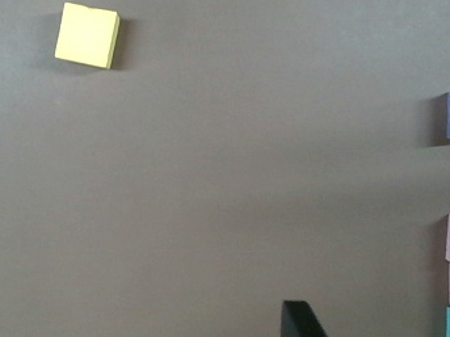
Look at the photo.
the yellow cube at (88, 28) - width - 6.1 cm
